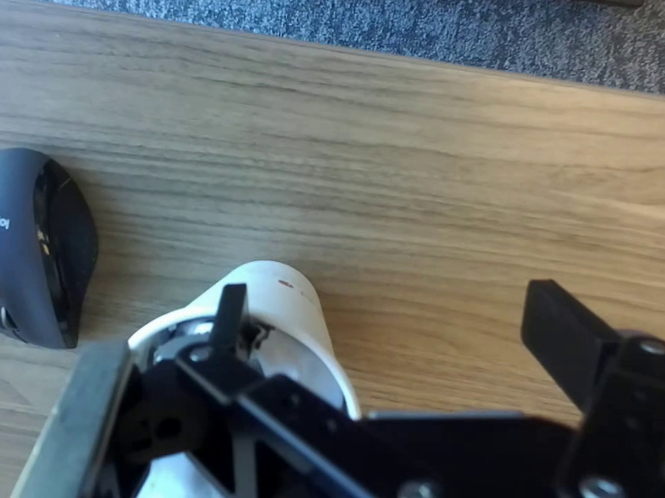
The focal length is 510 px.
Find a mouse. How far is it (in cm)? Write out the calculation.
Pixel: (22, 234)
Opposite edges: (1, 332), (43, 153)
Apparent span = sqrt((43 - 1)**2 + (332 - 153)**2) = 184 px
Actual span ~ 9.3 cm
Depth = focal length * actual span / apparent span = 510 * 9.3 / 184 = 25.8 cm
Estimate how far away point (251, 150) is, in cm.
26.0
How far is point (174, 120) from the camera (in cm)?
26.1
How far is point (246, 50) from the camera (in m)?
0.251
